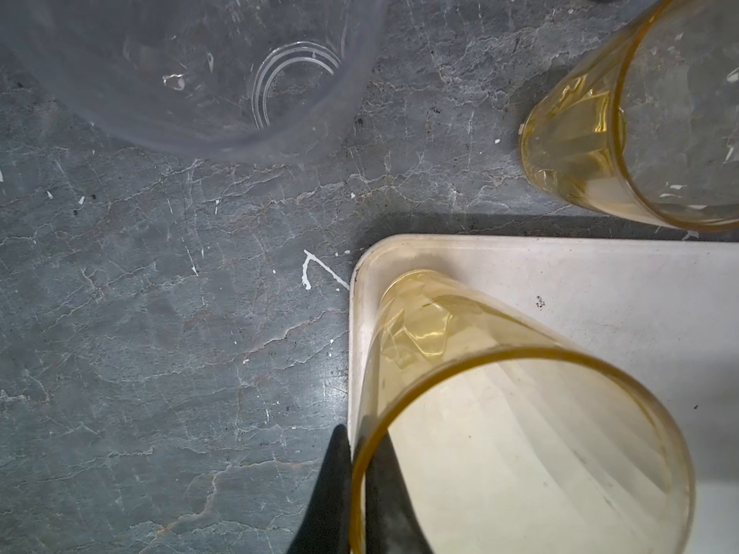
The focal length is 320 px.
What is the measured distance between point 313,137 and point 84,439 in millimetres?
267

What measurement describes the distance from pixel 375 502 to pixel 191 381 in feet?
0.67

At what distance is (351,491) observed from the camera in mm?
75

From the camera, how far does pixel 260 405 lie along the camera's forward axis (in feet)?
0.76

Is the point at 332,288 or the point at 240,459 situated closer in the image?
the point at 332,288

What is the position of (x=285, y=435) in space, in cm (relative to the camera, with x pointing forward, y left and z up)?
(23.8, 6.2, -10.9)

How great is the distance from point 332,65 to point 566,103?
12.7cm

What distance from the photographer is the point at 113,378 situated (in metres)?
0.23

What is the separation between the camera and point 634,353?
227 millimetres

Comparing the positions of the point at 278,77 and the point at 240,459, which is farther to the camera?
the point at 240,459

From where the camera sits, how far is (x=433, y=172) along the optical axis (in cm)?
20.0

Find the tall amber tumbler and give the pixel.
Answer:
(422, 329)

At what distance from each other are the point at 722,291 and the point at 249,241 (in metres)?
0.32

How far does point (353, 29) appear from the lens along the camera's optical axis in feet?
0.59

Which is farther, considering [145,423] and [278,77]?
[145,423]

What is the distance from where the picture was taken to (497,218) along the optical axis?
208mm

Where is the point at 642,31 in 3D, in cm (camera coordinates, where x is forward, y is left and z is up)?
(10.4, -9.0, 7.6)

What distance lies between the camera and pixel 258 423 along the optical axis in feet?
0.77
